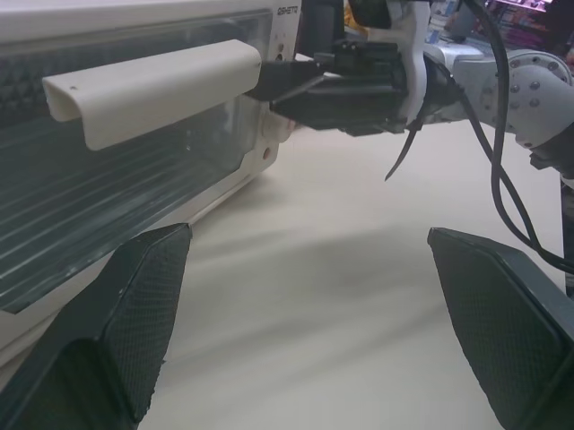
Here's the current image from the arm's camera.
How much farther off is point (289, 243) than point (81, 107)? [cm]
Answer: 19 cm
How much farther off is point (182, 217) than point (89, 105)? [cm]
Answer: 15 cm
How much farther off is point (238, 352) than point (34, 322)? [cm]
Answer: 4 cm
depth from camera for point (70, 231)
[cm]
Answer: 21 cm
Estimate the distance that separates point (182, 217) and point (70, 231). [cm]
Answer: 8 cm
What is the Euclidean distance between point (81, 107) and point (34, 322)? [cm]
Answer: 13 cm
